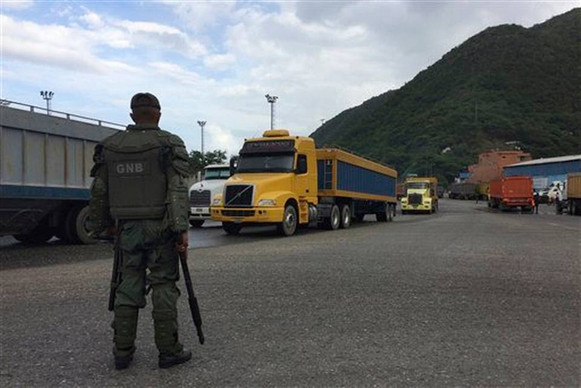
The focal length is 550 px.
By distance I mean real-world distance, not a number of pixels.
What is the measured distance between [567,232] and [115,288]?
58.2ft

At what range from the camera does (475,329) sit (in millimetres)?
5379

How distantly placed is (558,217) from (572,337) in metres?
29.5

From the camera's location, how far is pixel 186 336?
16.9 ft

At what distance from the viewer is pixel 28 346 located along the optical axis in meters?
4.87

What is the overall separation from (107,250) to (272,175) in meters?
6.01

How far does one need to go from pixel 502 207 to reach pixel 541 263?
33.9 meters

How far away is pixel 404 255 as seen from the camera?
11.0 meters

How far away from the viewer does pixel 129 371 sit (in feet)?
13.9

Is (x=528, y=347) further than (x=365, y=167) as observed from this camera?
No

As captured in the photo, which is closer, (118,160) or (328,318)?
(118,160)

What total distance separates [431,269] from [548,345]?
4.11m

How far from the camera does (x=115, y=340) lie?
14.0 ft

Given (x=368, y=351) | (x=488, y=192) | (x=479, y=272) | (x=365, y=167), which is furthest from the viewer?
(x=488, y=192)

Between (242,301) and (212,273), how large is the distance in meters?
2.10

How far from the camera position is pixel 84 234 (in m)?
13.4

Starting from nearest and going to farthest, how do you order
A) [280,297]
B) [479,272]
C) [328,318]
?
[328,318] < [280,297] < [479,272]

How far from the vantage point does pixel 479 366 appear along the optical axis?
4.32 metres

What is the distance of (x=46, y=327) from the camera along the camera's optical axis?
5.48m

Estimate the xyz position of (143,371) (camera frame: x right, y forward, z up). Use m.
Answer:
(-1.14, 4.25, -1.37)

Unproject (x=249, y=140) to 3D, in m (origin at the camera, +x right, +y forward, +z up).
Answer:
(-1.38, 18.25, 1.77)

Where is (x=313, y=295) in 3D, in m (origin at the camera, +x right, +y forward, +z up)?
(0.29, 6.92, -1.28)

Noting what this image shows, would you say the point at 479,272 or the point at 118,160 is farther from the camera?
the point at 479,272
